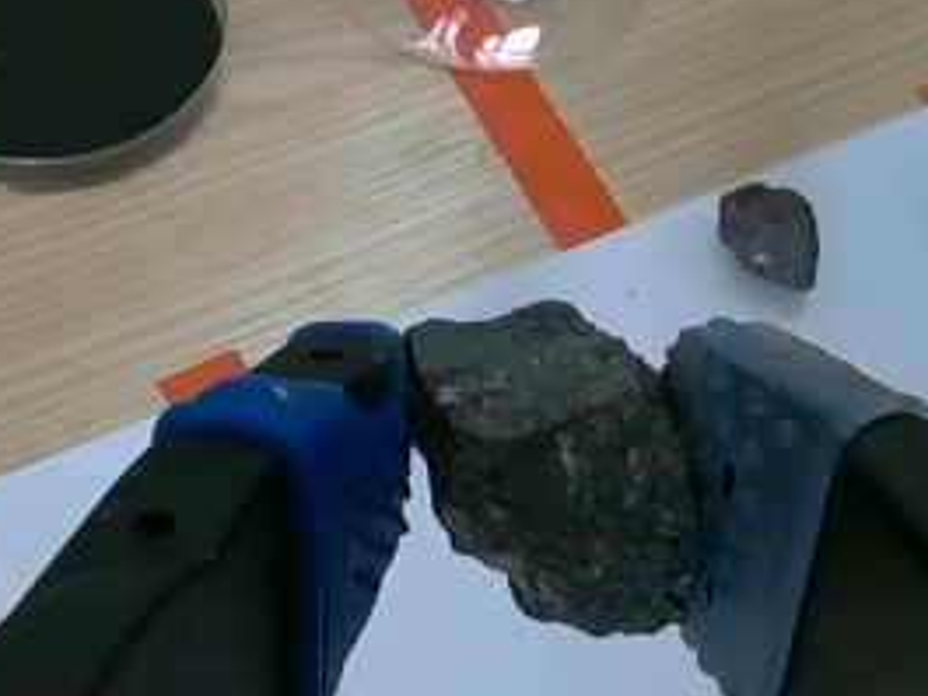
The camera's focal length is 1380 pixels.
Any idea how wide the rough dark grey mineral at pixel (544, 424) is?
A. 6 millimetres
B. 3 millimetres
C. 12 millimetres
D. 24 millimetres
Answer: D.
